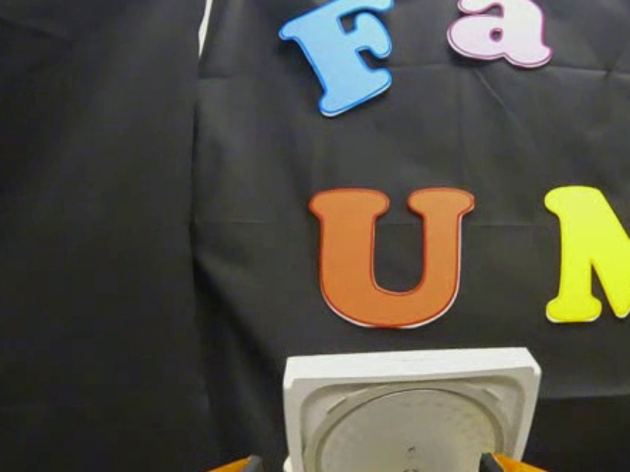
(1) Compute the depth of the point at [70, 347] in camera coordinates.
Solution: 64.9 centimeters
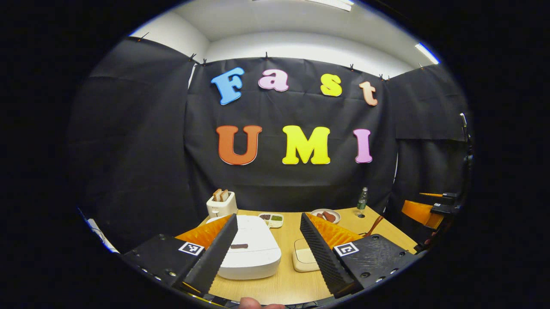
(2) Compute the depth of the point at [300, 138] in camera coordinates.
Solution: 88.9 centimeters
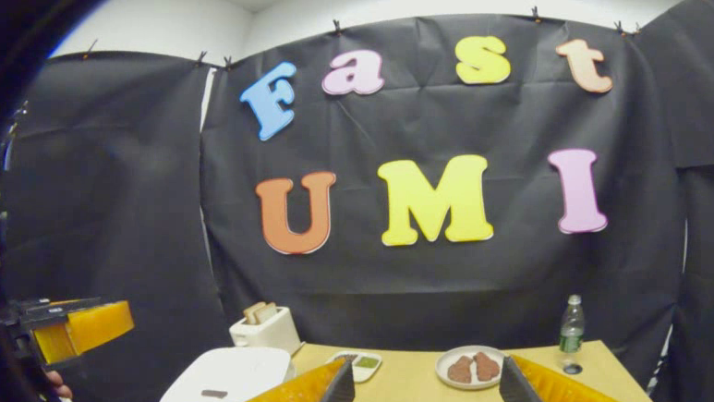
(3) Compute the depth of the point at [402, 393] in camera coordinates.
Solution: 56.2 centimeters
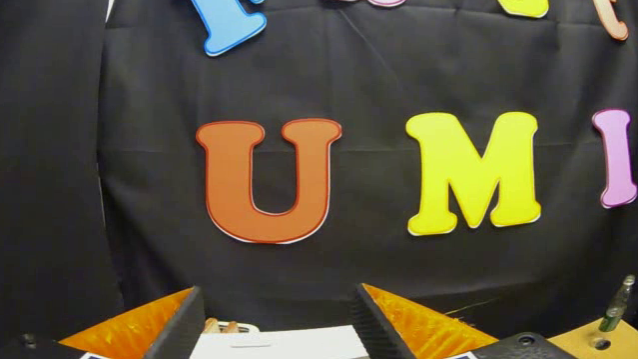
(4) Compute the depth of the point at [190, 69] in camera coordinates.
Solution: 63.9 centimeters
